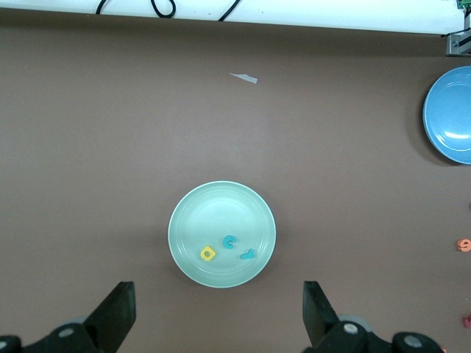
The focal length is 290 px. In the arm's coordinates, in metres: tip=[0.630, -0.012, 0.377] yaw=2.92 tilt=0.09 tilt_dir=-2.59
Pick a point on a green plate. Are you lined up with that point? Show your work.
Green plate: at (223, 216)
Going straight down, the gripper lands at: (219, 208)
Offset right in the image ≈ 0.008 m
Offset up in the image ≈ -0.016 m
Image right, in the arm's axes = (cos(yaw), sin(yaw)) = (cos(2.92), sin(2.92)) = (-0.976, 0.220)
Image up, in the arm's axes = (-sin(yaw), cos(yaw)) = (-0.220, -0.976)
Move = offset right × image right + offset up × image up = 0.008 × (-0.976, 0.220) + (-0.016) × (-0.220, -0.976) = (-0.004, 0.017) m
Goal = tip + move = (0.630, -0.012) + (-0.004, 0.017) = (0.626, 0.005) m
Length of the move = √((-0.004)² + 0.017²) = 0.017 m
Lined up (within 0.02 m)? 0.017 < 0.02, so yes
